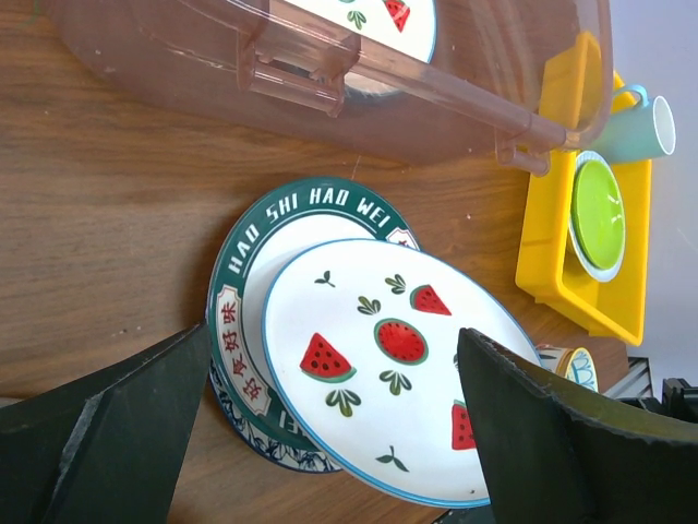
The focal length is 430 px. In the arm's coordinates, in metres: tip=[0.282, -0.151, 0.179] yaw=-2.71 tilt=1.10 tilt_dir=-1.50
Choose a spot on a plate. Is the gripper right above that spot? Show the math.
Plate: at (360, 349)
Where the gripper would land: (193, 330)
Offset right in the picture ≈ 0.089 m
Offset up in the picture ≈ -0.011 m
Picture right, in the arm's axes = (cos(yaw), sin(yaw)) = (cos(-2.71), sin(-2.71)) = (-0.908, -0.418)
Picture up, in the arm's axes = (-sin(yaw), cos(yaw)) = (0.418, -0.908)
Move = offset right · picture right + offset up · picture up = 0.089 · (-0.908, -0.418) + (-0.011) · (0.418, -0.908) = (-0.085, -0.027) m
New position = tip + move = (0.282, -0.151) + (-0.085, -0.027) = (0.197, -0.178) m
Distance to move = √((-0.085)² + (-0.027)²) = 0.089 m
Lined up (within 0.02 m)? 0.089 ≥ 0.02, so no
